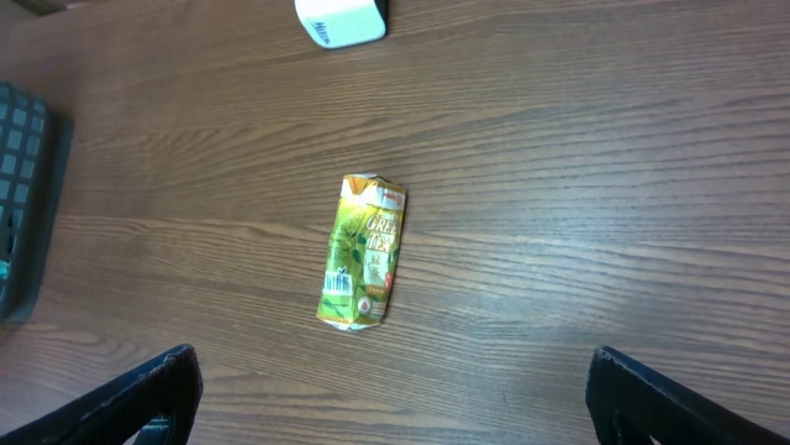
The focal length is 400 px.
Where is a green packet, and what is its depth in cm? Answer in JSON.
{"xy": [368, 221], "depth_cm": 35.6}
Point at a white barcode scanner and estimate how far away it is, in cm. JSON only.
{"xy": [341, 22], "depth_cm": 42.5}
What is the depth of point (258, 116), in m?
0.496
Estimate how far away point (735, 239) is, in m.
0.294
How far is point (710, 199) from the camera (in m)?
0.304
